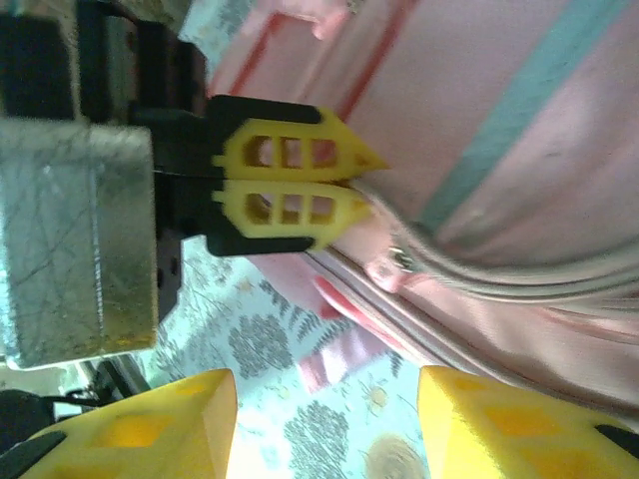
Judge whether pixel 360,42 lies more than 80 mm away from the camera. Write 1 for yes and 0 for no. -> 1
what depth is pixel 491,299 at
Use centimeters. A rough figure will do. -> 12
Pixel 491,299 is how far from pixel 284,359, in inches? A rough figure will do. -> 8
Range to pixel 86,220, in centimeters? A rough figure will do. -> 6
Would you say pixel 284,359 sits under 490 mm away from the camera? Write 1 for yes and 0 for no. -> 1
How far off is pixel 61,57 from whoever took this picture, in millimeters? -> 62
